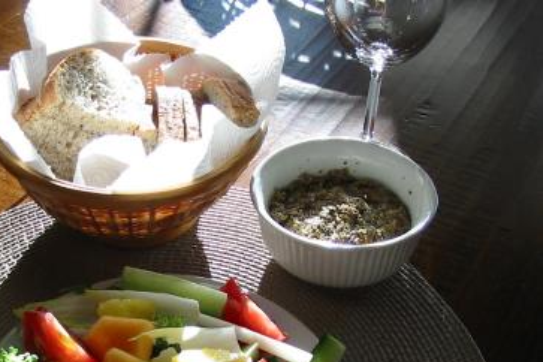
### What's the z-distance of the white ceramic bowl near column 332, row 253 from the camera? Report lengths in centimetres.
84.3 centimetres

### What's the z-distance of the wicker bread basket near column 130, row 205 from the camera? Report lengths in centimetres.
82.8 centimetres

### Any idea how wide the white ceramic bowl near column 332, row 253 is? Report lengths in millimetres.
122 millimetres

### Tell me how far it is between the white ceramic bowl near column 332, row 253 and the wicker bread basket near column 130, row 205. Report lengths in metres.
0.135 metres

